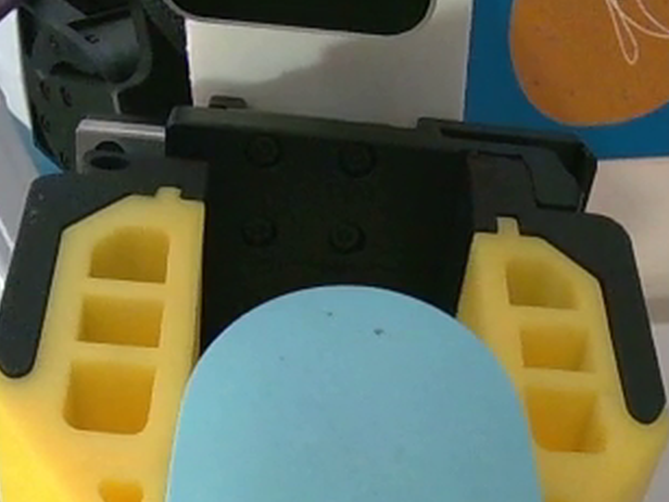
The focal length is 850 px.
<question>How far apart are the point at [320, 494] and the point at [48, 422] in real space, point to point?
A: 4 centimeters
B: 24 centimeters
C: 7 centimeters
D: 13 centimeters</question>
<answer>A</answer>
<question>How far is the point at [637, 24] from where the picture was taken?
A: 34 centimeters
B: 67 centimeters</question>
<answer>B</answer>
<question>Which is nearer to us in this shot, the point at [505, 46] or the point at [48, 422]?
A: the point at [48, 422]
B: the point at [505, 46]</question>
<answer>A</answer>
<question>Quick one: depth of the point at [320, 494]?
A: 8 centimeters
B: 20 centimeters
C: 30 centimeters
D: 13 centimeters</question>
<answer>A</answer>
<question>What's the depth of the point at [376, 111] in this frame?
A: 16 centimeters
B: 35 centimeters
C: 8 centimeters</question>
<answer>A</answer>
